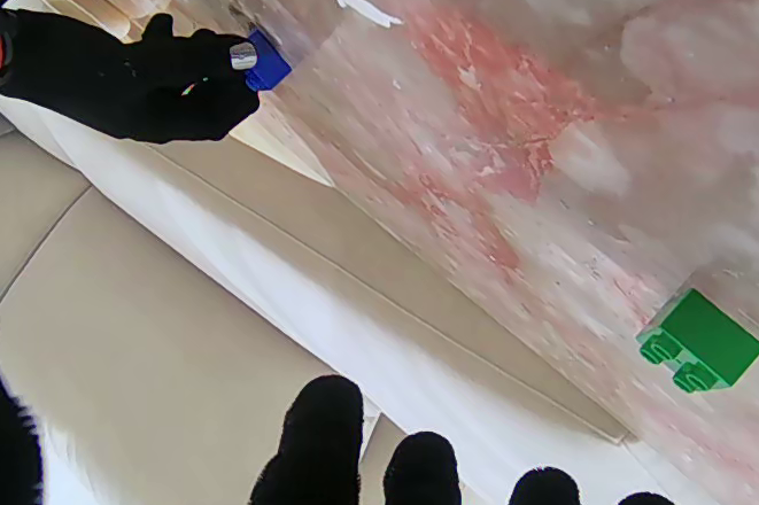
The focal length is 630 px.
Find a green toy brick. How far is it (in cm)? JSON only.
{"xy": [696, 341], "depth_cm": 22.2}
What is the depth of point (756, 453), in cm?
31.7
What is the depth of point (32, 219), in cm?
64.8
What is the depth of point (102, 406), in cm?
56.4
